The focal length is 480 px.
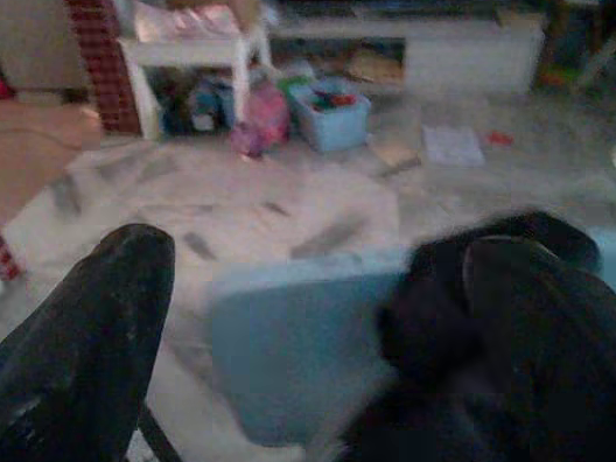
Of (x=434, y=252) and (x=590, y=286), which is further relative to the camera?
(x=434, y=252)

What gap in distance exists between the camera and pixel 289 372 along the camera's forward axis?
0.360m

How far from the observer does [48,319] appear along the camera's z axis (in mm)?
63

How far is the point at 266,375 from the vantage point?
14.11 inches

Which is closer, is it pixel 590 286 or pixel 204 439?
pixel 590 286

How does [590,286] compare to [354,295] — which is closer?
[590,286]

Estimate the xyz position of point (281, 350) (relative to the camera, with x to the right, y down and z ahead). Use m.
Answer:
(-0.020, 0.088, 0.351)

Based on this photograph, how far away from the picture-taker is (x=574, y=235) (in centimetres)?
35.0

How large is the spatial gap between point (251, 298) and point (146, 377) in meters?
0.254

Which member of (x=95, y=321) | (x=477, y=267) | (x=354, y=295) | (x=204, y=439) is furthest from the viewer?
(x=204, y=439)

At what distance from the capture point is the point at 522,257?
0.270 feet

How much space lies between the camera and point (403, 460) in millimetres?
190

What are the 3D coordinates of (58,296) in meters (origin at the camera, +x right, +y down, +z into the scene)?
(-0.036, 0.010, 0.068)

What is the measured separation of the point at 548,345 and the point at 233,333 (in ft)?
0.944

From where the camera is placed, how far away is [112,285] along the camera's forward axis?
7.0 centimetres

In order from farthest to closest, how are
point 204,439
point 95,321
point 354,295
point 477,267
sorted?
1. point 204,439
2. point 354,295
3. point 477,267
4. point 95,321

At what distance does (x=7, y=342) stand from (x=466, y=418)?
18.5 cm

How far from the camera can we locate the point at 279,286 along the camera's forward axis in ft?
1.105

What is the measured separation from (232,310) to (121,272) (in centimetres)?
26.9

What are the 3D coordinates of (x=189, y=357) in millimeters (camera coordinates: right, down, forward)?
(-273, 292, 1083)

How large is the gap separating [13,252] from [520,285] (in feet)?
4.847

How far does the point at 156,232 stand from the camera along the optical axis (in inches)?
3.88

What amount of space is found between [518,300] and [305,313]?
0.869 ft
